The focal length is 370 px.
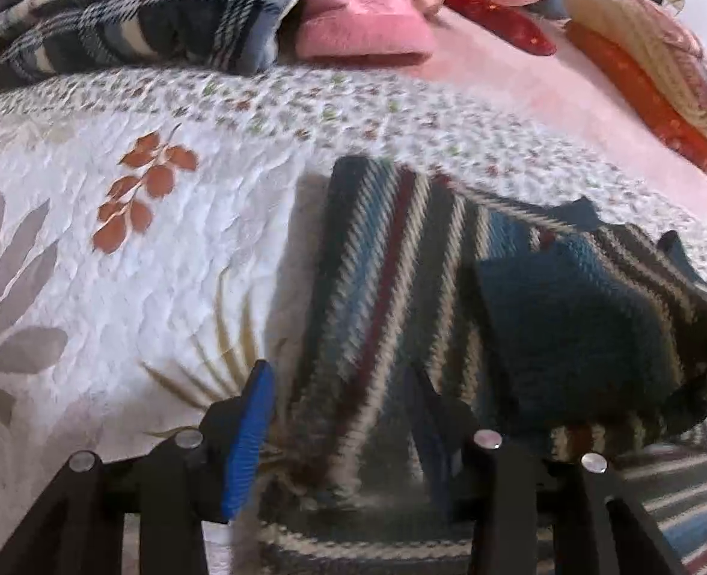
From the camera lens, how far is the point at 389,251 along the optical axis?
192 millimetres

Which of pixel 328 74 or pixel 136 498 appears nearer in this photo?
pixel 136 498

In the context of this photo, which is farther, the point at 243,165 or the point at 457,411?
the point at 243,165

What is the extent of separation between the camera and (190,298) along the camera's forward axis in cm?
17.1

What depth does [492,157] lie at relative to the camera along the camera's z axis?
28.2 centimetres

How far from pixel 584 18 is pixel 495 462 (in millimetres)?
1117

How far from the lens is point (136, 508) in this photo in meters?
0.061

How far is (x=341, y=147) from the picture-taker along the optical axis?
249 mm

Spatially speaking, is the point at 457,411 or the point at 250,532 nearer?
the point at 457,411

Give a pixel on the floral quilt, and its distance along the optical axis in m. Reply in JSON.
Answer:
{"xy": [96, 259], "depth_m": 0.168}

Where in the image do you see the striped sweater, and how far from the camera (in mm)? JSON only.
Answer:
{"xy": [379, 271], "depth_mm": 185}

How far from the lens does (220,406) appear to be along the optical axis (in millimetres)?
93

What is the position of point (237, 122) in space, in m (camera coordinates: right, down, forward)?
(-0.084, -0.120, 0.242)

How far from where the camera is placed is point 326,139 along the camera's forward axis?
9.85 inches

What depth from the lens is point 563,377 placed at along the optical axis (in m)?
0.157

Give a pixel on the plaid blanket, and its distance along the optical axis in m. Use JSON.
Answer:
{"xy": [144, 18], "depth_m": 0.219}

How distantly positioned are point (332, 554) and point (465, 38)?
25.80 inches

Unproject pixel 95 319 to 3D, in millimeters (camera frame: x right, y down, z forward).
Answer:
(-130, 17, 153)

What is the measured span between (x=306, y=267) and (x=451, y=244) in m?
0.082

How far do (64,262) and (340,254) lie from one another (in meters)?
0.159
